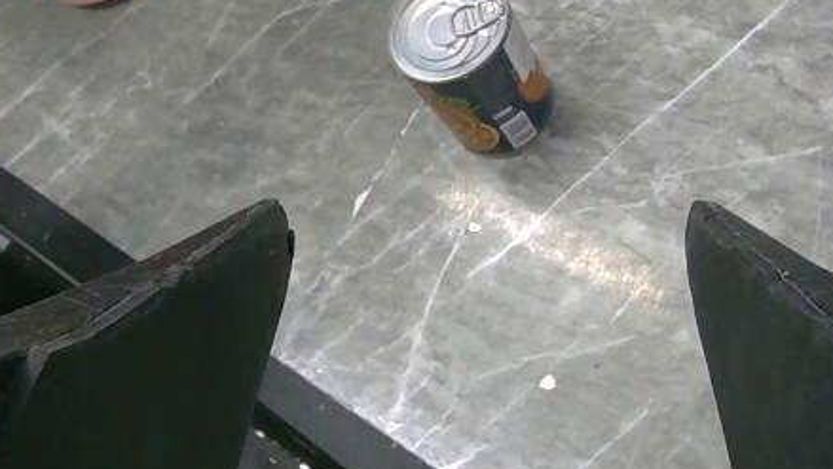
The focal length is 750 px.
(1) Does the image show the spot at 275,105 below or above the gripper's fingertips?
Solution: above
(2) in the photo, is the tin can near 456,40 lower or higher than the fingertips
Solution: higher
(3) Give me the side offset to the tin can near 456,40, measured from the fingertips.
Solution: 2.7 centimeters left
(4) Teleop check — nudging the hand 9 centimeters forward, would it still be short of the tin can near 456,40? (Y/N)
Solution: Y
